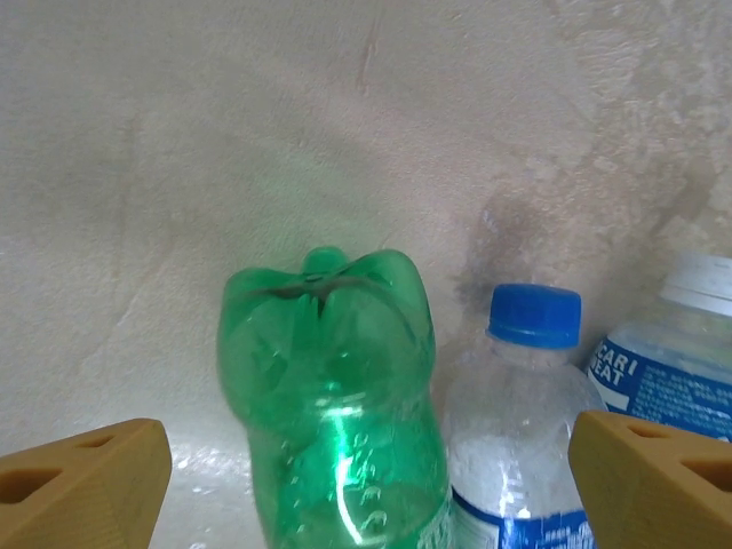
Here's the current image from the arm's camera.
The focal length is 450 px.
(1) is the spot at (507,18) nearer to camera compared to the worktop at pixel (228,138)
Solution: no
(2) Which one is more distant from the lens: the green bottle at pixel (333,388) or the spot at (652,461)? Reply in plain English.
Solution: Of the green bottle at pixel (333,388) and the spot at (652,461), the one with the larger depth is the green bottle at pixel (333,388).
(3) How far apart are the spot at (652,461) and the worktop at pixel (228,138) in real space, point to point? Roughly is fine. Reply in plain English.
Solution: Between the spot at (652,461) and the worktop at pixel (228,138), the distance is 13 cm.
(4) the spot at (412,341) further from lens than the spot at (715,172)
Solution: no
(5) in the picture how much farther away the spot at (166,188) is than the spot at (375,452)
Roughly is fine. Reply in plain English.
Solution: Behind the spot at (375,452), at a greater camera distance, sits the spot at (166,188), by 2 cm.
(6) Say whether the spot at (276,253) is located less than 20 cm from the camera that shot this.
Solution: yes
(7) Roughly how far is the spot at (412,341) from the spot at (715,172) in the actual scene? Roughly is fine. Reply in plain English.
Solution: The spot at (412,341) and the spot at (715,172) are 19 cm apart.
